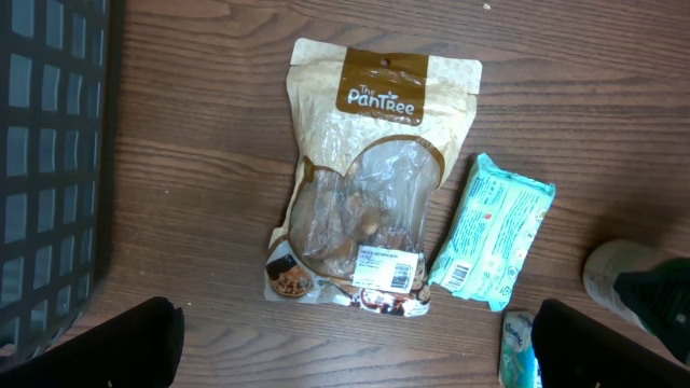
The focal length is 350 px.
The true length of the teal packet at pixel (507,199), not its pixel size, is 0.117 m.
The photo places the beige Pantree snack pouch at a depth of 0.280 m.
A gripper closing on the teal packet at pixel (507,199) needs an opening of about 0.071 m.
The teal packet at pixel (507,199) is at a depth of 0.292 m.
